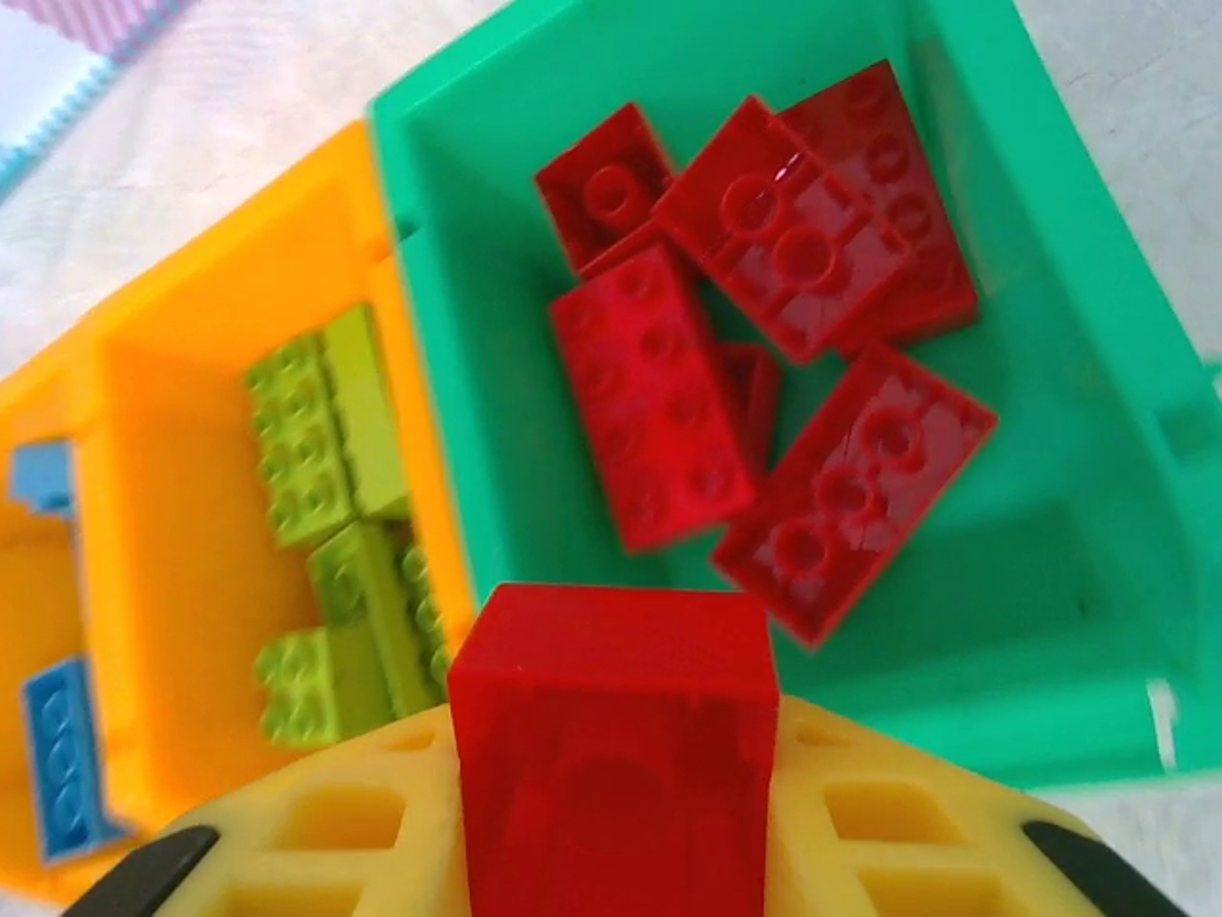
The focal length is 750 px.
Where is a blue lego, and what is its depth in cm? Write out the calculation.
Pixel: (73, 826)
Edge pixels: (42, 673), (85, 853)
Span in the image = √((85 - 42)² + (853 - 673)²) = 185 px
Real span ≈ 6.4 cm
Distance = focal length × real span / span in the image = 750 × 6.4 / 185 = 25.9 cm
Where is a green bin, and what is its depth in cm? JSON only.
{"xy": [1037, 640], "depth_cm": 16.7}
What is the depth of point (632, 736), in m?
0.062
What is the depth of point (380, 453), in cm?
22.1
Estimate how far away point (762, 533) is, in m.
0.177
